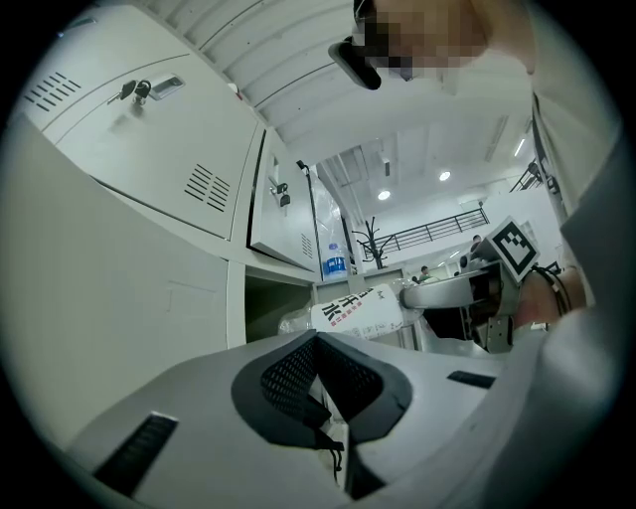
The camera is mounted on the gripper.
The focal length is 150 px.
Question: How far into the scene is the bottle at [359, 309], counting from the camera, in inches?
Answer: That's 6.5 in.

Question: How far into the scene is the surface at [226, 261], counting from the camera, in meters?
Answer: Close to 0.190 m.

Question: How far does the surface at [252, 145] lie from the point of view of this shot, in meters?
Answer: Maybe 0.307 m.

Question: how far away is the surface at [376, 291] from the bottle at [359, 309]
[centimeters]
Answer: roughly 3.1 cm

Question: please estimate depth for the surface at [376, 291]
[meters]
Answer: The surface at [376, 291] sits about 0.174 m away.

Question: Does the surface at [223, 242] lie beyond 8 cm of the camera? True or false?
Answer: True.

